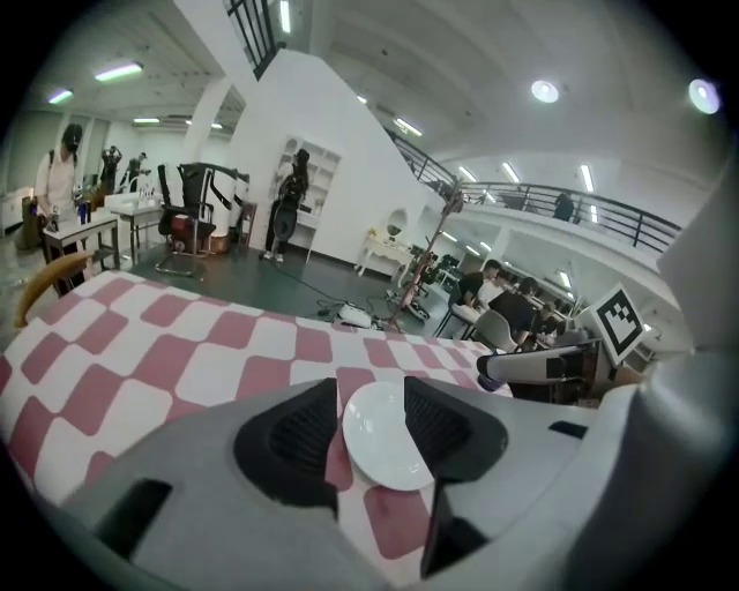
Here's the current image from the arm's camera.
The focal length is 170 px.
- how far away is the white plate located at x=390, y=444 from the camera in this shot
Roughly is fine.
- About 0.2 metres
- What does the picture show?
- A fisheye view past a gripper's black-tipped fingers shows a white plate on a pink and white checkered surface, with people, desks and chairs in a large white-walled room behind.
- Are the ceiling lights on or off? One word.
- On
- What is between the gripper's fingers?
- A white plate
